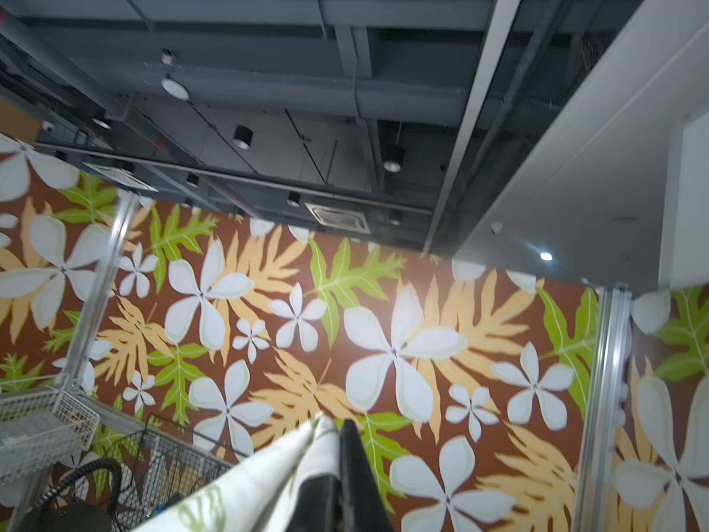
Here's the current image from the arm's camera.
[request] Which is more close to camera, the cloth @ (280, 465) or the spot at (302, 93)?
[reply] cloth @ (280, 465)
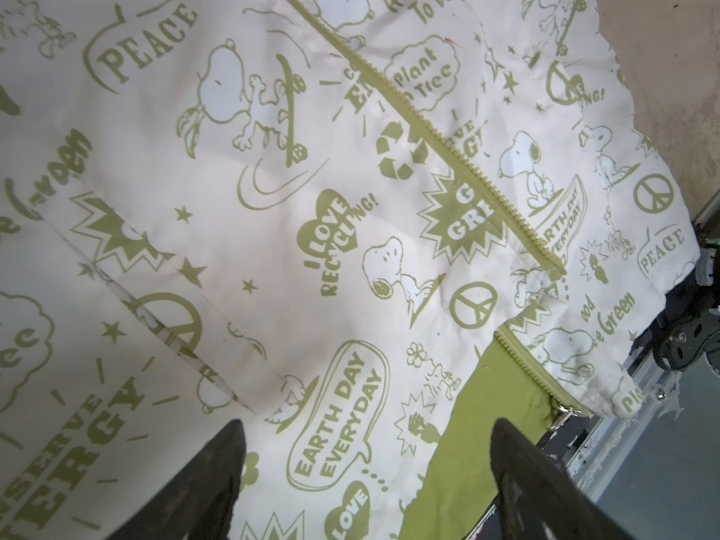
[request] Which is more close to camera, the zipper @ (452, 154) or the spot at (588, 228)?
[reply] zipper @ (452, 154)
